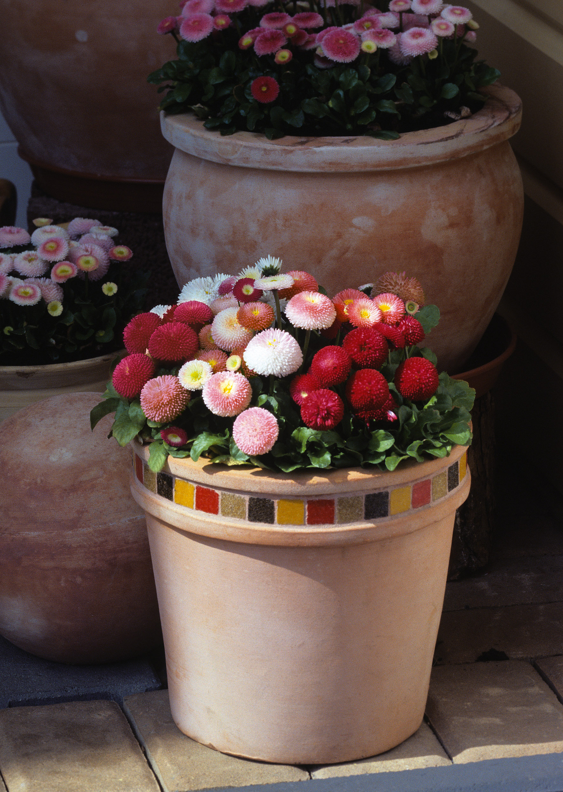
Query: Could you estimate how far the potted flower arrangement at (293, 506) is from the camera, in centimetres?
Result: 95.9 centimetres.
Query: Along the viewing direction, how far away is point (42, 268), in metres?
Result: 1.343 metres.
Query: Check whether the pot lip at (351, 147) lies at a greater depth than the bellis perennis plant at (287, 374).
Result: Yes.
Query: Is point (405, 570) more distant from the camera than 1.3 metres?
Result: No.
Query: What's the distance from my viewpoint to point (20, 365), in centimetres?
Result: 133.6 centimetres.
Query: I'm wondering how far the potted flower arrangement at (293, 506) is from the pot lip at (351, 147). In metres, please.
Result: 0.342 metres.
